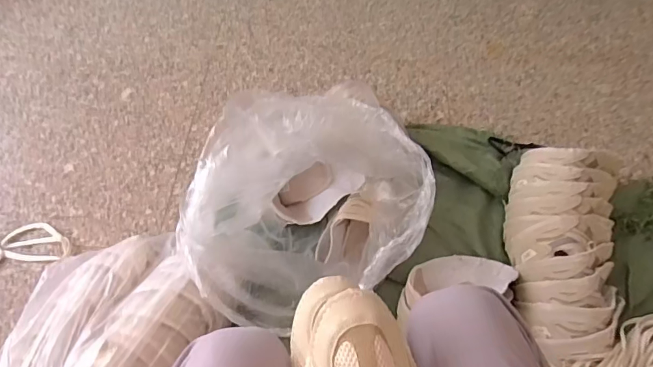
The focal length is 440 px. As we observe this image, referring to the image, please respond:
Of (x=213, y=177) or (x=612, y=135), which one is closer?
(x=213, y=177)

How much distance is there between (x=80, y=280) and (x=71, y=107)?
530 millimetres

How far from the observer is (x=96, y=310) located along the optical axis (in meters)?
0.67

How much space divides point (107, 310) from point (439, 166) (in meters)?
0.67

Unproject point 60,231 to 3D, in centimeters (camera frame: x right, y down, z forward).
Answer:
(-54.0, 9.8, 89.8)

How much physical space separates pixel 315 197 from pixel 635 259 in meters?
0.62

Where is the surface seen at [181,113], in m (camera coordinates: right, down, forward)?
(-0.347, -0.167, 1.057)

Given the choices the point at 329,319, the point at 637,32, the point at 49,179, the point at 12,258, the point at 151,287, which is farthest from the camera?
the point at 637,32

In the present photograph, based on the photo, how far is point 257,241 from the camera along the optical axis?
665 mm

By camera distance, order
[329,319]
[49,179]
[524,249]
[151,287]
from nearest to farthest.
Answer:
[329,319] < [151,287] < [524,249] < [49,179]

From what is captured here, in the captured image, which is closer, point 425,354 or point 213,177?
point 425,354

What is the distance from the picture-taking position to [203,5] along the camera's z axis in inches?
49.04

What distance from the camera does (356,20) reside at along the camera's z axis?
3.946 feet

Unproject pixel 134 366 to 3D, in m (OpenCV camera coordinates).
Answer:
(-0.256, 0.244, 0.591)

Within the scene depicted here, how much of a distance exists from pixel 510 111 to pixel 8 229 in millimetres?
1127

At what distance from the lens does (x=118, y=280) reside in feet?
2.31

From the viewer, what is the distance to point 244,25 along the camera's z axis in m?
1.20

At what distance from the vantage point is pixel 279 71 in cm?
111.6

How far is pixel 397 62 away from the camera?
1.13 metres

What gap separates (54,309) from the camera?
69.4 centimetres

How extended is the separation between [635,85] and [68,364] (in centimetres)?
127.5

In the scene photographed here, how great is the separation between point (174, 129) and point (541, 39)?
95.2 centimetres

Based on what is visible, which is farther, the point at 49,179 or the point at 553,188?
the point at 49,179
